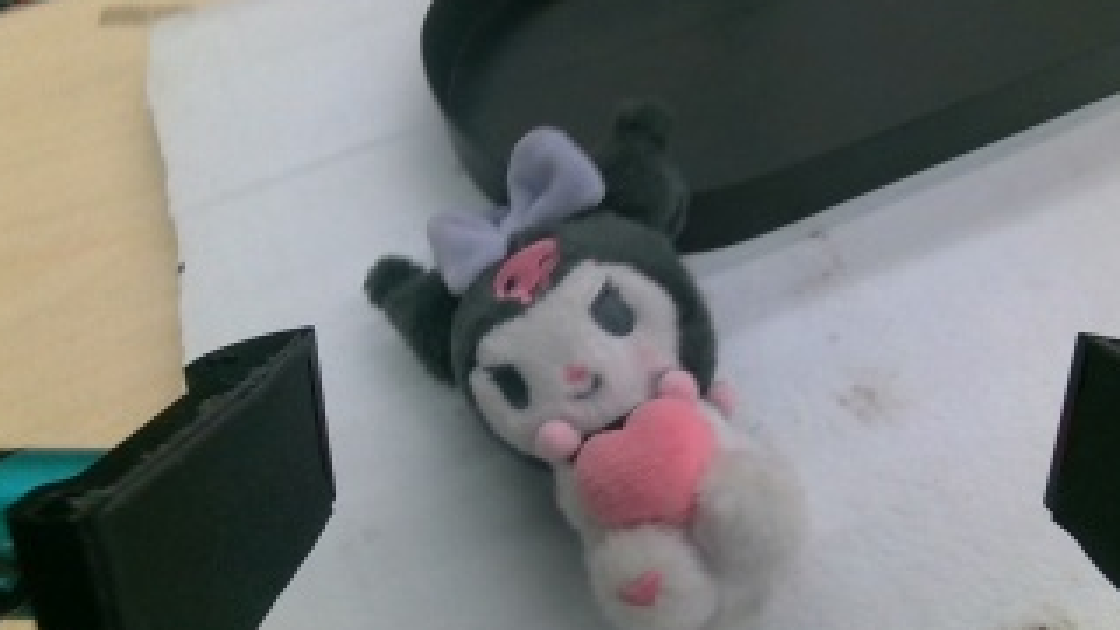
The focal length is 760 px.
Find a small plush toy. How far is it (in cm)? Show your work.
Pixel: (554, 320)
Edge pixels: (507, 192), (787, 569)
Apparent size = √((787 − 507)² + (569 − 192)²) = 470 px
Physical size ≈ 11.1 cm
Distance from the camera = focal length × physical size / apparent size = 760 × 11.1 / 470 = 17.9 cm
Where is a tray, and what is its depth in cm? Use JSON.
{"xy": [852, 33], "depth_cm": 27.9}
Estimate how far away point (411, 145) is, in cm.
26.9
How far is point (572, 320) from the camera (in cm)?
16.7
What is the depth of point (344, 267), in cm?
24.5
